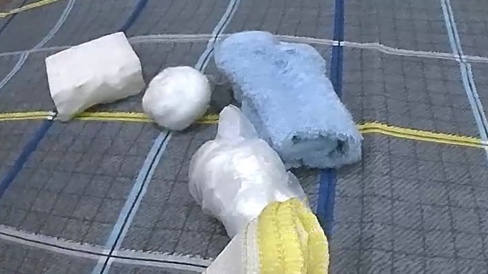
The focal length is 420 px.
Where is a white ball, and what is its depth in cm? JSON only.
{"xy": [178, 95], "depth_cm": 24.7}
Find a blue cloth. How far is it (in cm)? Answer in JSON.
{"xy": [283, 89], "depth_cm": 22.5}
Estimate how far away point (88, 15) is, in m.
0.407
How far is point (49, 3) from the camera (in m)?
0.441
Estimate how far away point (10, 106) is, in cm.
30.9
